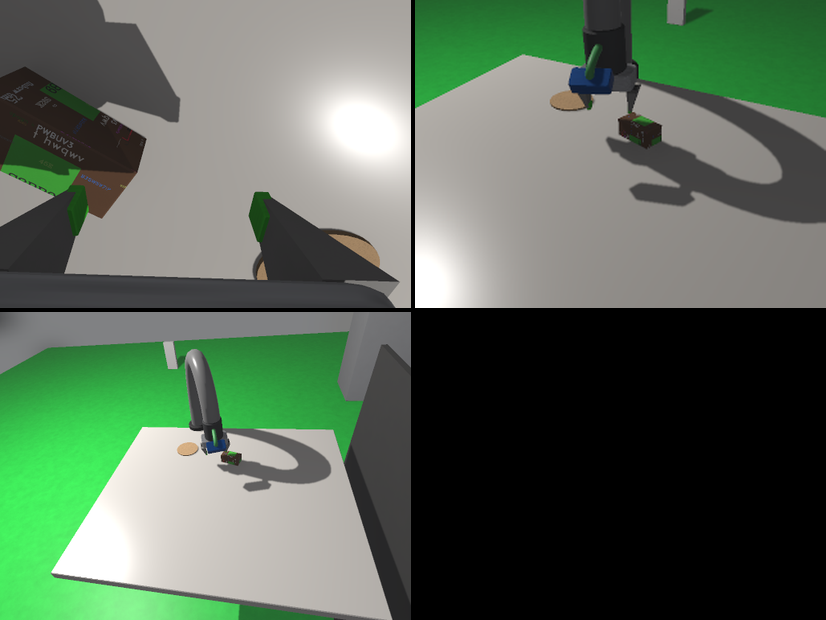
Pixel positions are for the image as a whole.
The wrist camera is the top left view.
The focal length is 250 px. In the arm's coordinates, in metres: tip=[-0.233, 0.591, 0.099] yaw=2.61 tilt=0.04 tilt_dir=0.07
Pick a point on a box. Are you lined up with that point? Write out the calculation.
Box: at (52, 139)
Where the gripper would land: (174, 143)
Error right in the picture ≈ -0.053 m
Error up in the picture ≈ 0.020 m
Picture right, in the arm's axes = (cos(yaw), sin(yaw)) = (cos(2.61), sin(2.61)) = (-0.862, 0.507)
Picture up, in the arm's axes = (-sin(yaw), cos(yaw)) = (-0.507, -0.862)
Move = error right × picture right + error up × picture up = -0.053 × (-0.862, 0.507) + 0.020 × (-0.507, -0.862) = (0.036, -0.044) m
Goal = tip + move = (-0.233, 0.591) + (0.036, -0.044) = (-0.197, 0.547) m
Distance to move = √(0.036² + (-0.044)²) = 0.057 m
Lined up (within 0.02 m)? 0.057 ≥ 0.02, so no
